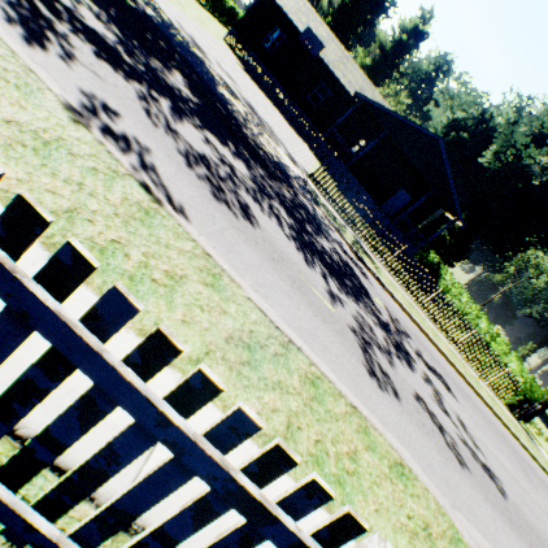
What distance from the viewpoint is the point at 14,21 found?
540 cm

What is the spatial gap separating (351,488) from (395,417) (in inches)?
109

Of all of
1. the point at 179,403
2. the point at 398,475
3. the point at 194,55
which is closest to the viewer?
the point at 179,403

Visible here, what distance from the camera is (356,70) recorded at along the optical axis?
32953 mm

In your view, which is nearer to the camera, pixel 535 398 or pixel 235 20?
pixel 535 398

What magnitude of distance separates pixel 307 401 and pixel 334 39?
35402 mm

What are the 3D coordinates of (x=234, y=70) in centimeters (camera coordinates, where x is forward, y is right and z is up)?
(2238, -204, 1092)

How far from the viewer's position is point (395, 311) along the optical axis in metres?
12.9

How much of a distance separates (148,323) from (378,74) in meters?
69.1

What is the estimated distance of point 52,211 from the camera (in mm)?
3378

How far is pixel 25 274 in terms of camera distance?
1410 mm

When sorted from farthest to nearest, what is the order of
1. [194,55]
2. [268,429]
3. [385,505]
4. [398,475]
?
[194,55]
[398,475]
[385,505]
[268,429]

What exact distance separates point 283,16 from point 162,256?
3103 cm

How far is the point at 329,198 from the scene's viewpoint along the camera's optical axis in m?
16.9

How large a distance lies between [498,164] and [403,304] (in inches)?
1209

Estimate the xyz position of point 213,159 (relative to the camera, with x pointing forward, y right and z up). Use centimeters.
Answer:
(816, -114, 224)

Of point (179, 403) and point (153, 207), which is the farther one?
point (153, 207)

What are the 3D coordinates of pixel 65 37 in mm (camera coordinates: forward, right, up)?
(6365, -3051, 3510)

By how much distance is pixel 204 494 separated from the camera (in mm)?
1615

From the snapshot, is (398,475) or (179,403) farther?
(398,475)

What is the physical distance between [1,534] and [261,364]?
263 centimetres

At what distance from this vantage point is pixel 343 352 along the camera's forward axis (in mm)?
6715

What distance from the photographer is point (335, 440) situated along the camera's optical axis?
14.4ft
